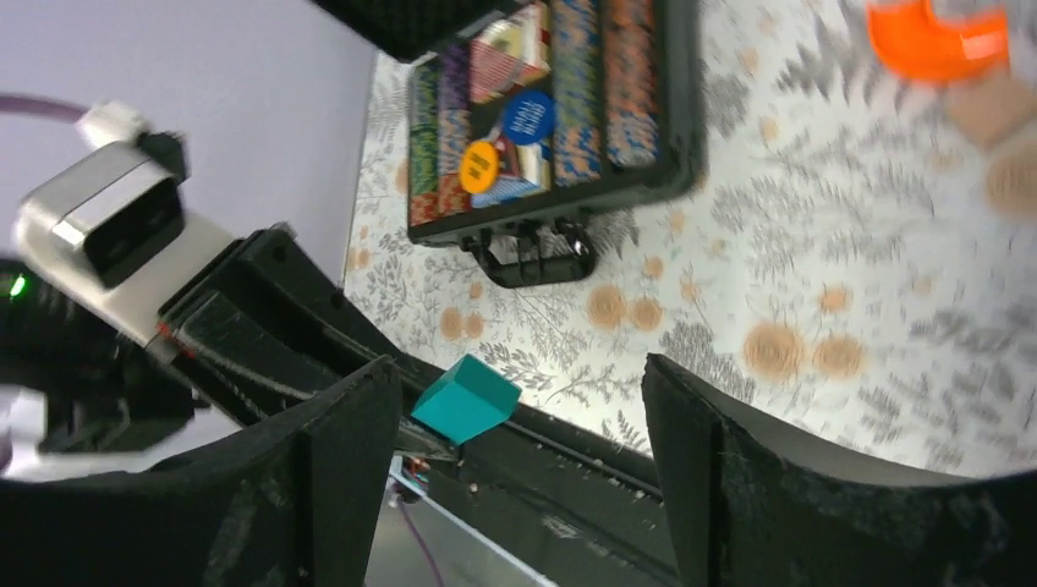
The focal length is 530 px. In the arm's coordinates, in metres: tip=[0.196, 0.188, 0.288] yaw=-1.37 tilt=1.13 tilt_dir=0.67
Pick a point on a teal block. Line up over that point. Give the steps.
Teal block: at (470, 400)
Going straight down, the gripper lands at: (819, 343)
Offset right in the image ≈ -0.046 m
Offset up in the image ≈ -0.015 m
Image right, in the arm's axes = (cos(yaw), sin(yaw)) = (cos(-1.37), sin(-1.37)) = (0.199, -0.980)
Image up, in the arm's axes = (-sin(yaw), cos(yaw)) = (0.980, 0.199)
Move = offset right × image right + offset up × image up = -0.046 × (0.199, -0.980) + (-0.015) × (0.980, 0.199) = (-0.024, 0.042) m
Goal = tip + move = (0.196, 0.188) + (-0.024, 0.042) = (0.172, 0.230) m
Length of the move = √((-0.024)² + 0.042²) = 0.048 m
Lined up already (within 0.02 m)? 0.048 ≥ 0.02, so no
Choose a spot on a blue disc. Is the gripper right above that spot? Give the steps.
Blue disc: at (527, 121)
Going straight down, the gripper lands at: (819, 343)
Offset right in the image ≈ -0.202 m
Offset up in the image ≈ 0.191 m
Image right, in the arm's axes = (cos(yaw), sin(yaw)) = (cos(-1.37), sin(-1.37)) = (0.199, -0.980)
Image up, in the arm's axes = (-sin(yaw), cos(yaw)) = (0.980, 0.199)
Move = offset right × image right + offset up × image up = -0.202 × (0.199, -0.980) + 0.191 × (0.980, 0.199) = (0.147, 0.236) m
Goal = tip + move = (0.196, 0.188) + (0.147, 0.236) = (0.343, 0.424) m
Length of the move = √(0.147² + 0.236²) = 0.278 m
Lined up (within 0.02 m)? 0.278 ≥ 0.02, so no
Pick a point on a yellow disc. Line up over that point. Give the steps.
Yellow disc: at (481, 164)
Going straight down, the gripper lands at: (819, 343)
Offset right in the image ≈ -0.254 m
Offset up in the image ≈ 0.164 m
Image right, in the arm's axes = (cos(yaw), sin(yaw)) = (cos(-1.37), sin(-1.37)) = (0.199, -0.980)
Image up, in the arm's axes = (-sin(yaw), cos(yaw)) = (0.980, 0.199)
Move = offset right × image right + offset up × image up = -0.254 × (0.199, -0.980) + 0.164 × (0.980, 0.199) = (0.110, 0.282) m
Goal = tip + move = (0.196, 0.188) + (0.110, 0.282) = (0.306, 0.470) m
Length of the move = √(0.110² + 0.282²) = 0.303 m
Lined up already (within 0.02 m)? 0.303 ≥ 0.02, so no
